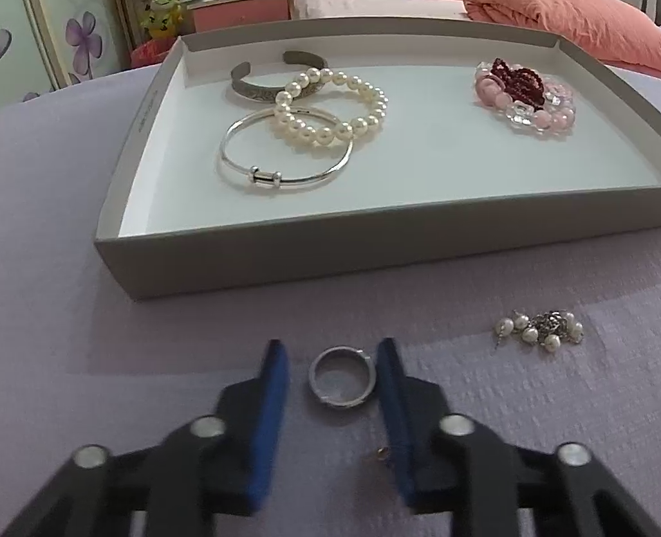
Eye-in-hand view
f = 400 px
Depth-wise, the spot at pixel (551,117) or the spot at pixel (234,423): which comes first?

spot at pixel (234,423)

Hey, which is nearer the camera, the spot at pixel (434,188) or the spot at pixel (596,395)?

spot at pixel (596,395)

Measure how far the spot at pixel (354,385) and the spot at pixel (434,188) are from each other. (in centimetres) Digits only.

10.3

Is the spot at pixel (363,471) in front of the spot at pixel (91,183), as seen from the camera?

Yes.

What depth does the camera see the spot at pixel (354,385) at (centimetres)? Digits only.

12.5

